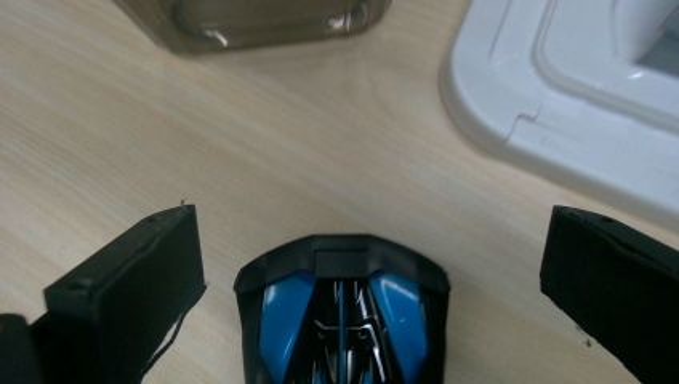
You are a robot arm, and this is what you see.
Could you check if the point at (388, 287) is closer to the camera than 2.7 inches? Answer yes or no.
no
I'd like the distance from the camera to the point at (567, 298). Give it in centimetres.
around 8.0 centimetres
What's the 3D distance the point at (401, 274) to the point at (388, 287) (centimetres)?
around 0.6 centimetres
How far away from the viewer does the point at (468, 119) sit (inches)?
around 6.0 inches
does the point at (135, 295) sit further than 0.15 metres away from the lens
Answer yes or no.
no
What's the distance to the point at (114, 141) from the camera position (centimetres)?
around 17.0 centimetres
